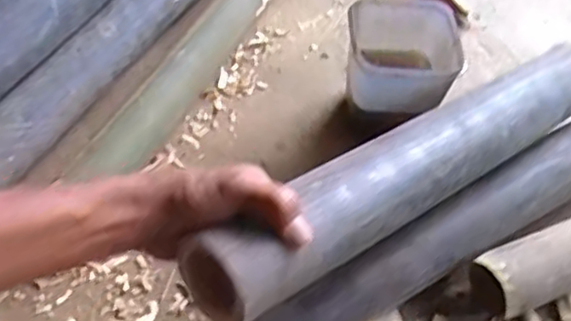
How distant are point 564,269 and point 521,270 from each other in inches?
1.67

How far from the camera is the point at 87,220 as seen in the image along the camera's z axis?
16.62 inches

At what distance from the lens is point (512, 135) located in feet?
1.95

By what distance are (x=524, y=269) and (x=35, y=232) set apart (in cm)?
42.0

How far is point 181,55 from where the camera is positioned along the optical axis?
2.381ft

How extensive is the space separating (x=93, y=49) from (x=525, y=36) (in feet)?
1.76

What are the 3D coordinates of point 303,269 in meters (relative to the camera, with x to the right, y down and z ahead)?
(0.013, 0.077, 0.466)

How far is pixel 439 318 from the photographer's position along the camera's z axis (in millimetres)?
625

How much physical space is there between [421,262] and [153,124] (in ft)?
1.02

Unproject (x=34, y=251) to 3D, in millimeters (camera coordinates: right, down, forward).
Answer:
(-152, 55, 395)

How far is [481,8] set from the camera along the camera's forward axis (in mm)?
877

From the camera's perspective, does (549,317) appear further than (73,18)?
No

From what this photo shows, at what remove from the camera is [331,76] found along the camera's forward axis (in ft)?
2.61

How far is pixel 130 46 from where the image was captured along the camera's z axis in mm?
734

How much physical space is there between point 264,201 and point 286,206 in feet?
0.05

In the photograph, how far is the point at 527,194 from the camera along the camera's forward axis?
0.63 meters

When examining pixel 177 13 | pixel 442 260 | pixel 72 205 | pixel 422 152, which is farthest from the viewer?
pixel 177 13

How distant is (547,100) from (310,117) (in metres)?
0.26

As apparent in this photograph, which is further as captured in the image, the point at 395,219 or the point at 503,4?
the point at 503,4

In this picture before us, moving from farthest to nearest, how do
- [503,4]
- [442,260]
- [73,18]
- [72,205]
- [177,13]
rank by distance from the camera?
[503,4], [177,13], [73,18], [442,260], [72,205]

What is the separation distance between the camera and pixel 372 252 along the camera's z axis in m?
0.56

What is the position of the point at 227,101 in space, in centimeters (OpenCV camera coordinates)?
(-6.7, -6.8, 76.6)
